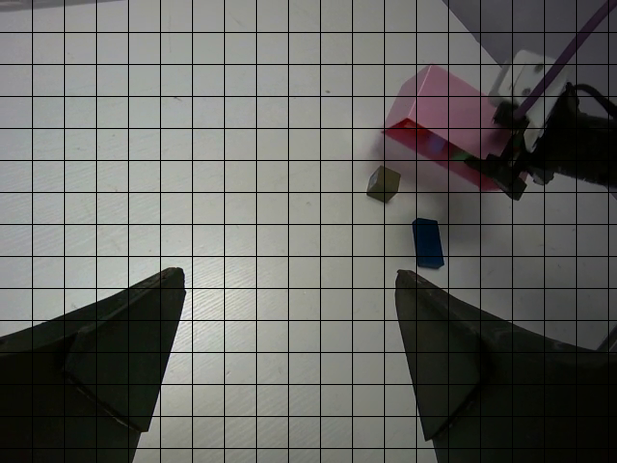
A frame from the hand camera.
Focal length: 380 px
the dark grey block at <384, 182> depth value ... 0.453 m
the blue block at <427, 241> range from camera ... 0.455 m
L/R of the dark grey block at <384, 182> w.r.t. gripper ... Right
